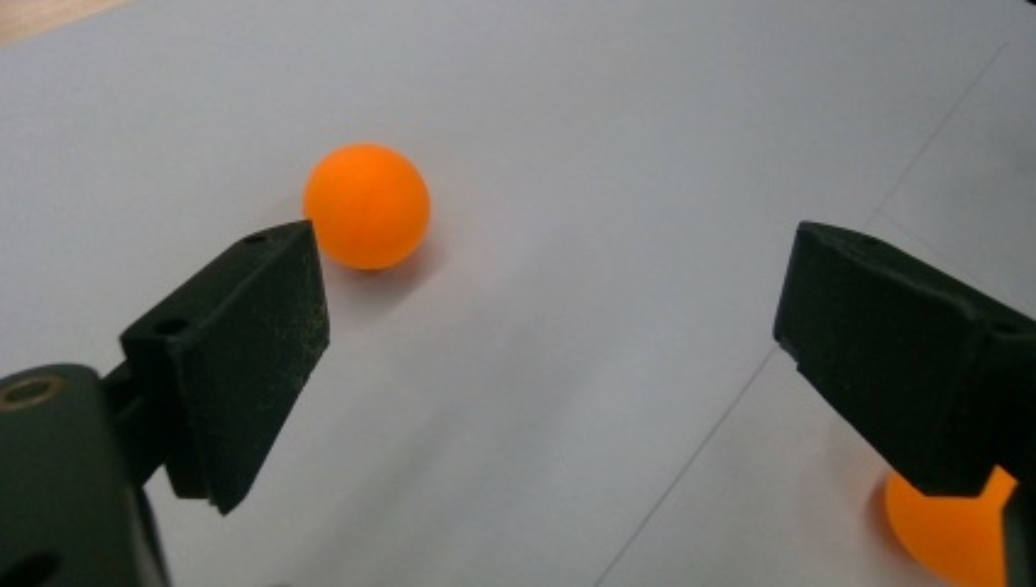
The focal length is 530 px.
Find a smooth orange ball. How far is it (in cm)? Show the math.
Position in the image: (365, 201)
Opposite edges: (304, 206), (428, 206)
Size in the image = 428 - 304 = 124 px
Physical size ≈ 3.8 cm
Depth = focal length × physical size / size in the image = 530 × 3.8 / 124 = 16.2 cm
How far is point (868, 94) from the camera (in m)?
0.275
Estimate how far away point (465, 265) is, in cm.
18.9
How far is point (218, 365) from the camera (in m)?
0.065
